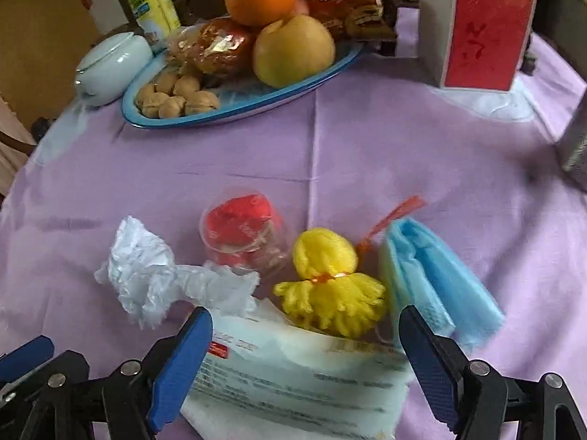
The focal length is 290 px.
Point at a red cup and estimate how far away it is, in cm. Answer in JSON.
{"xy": [245, 230], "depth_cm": 14.7}
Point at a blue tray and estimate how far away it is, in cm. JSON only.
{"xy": [231, 117], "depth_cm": 23.1}
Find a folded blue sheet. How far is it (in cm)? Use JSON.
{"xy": [436, 276], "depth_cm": 12.1}
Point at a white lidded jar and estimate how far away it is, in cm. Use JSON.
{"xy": [113, 63], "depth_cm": 28.4}
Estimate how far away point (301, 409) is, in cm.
10.3
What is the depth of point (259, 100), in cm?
21.4
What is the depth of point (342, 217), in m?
0.177
